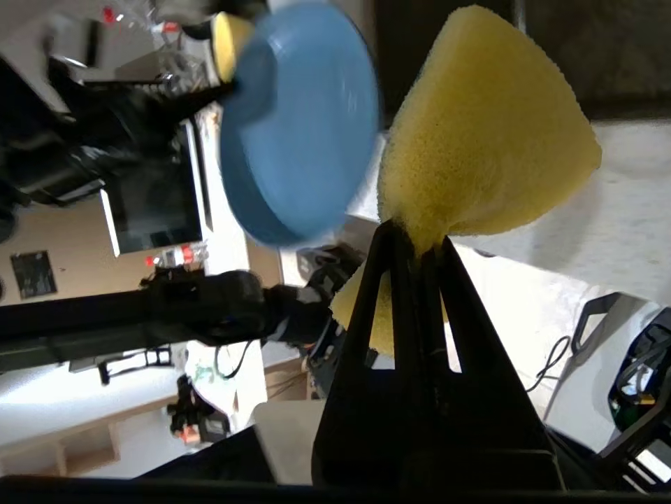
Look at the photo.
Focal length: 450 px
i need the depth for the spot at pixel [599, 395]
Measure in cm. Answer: 98.7 cm.
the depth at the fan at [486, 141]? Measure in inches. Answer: 4.4 in or so.
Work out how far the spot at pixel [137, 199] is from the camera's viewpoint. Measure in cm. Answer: 138.9 cm, roughly.
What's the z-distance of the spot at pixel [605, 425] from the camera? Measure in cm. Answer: That's 98.0 cm.
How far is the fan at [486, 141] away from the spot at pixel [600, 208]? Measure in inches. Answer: Close to 7.8 in.
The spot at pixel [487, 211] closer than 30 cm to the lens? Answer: yep
